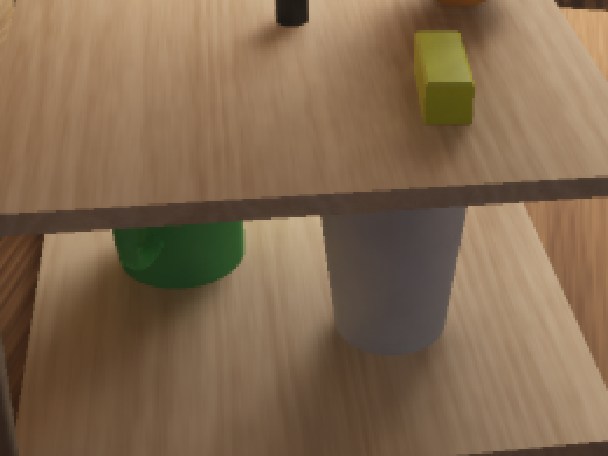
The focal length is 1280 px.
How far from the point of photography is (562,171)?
493mm

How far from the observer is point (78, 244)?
701 mm

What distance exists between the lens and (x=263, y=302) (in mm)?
655

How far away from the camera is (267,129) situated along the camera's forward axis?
52.4 cm

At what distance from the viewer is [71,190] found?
1.598ft

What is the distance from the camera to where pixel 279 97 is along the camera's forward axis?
0.548 metres

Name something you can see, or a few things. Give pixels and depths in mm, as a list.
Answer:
- cap (291,1): 600 mm
- block (443,78): 517 mm

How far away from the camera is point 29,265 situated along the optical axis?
70.3cm

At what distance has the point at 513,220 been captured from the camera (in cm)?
71.3
